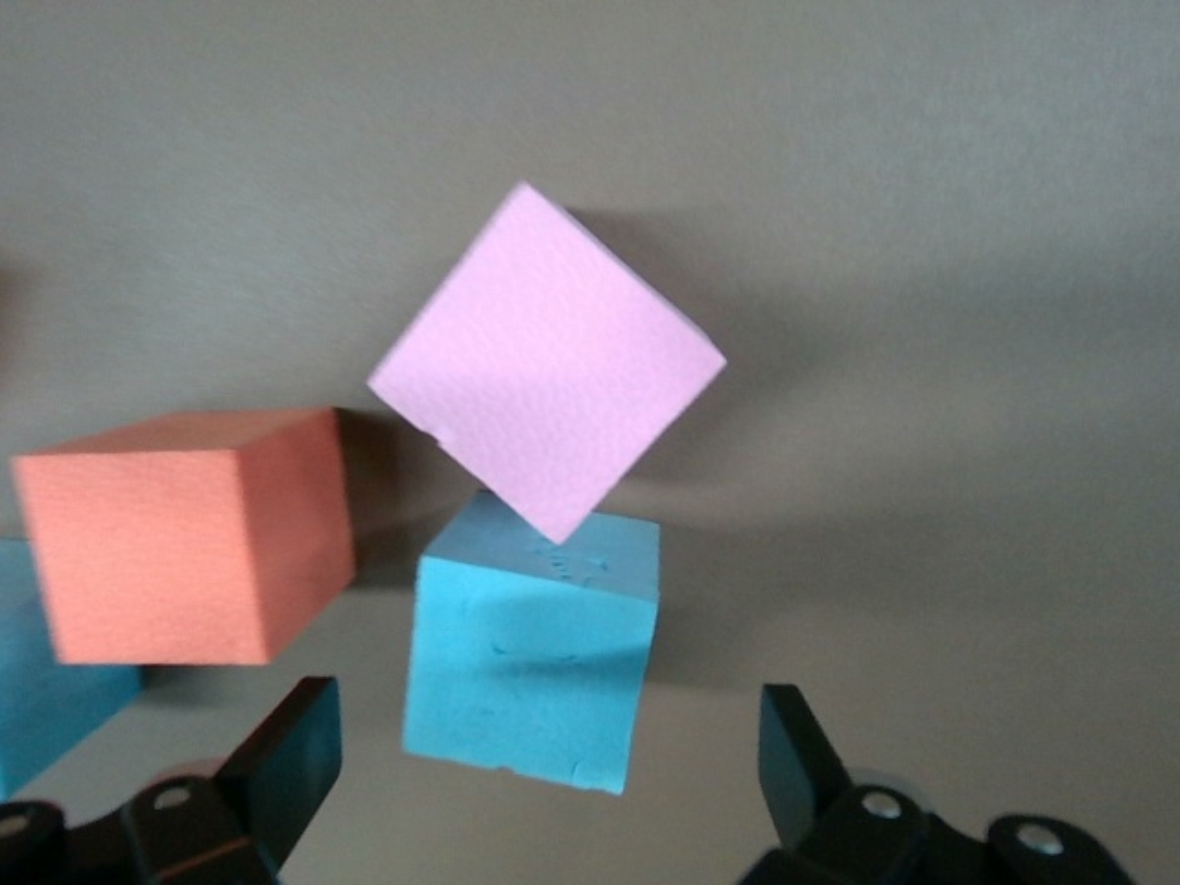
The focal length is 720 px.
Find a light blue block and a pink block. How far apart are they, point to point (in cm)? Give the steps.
Light blue block: pixel (535, 631), depth ~ 18.3 cm
Pink block: pixel (546, 364), depth ~ 16.2 cm
Difference in the image plane ~ 6.6 cm
Depth difference = 18.3 - 16.2 = 2.1 cm
Distance = sqrt(difference in the image plane**2 + depth difference**2) = sqrt(6.6**2 + 2.1**2) = 6.9 cm
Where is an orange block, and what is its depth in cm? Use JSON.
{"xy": [190, 535], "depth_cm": 18.1}
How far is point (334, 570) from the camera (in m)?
0.231
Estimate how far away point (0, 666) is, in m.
0.208
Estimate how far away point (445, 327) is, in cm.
16.2
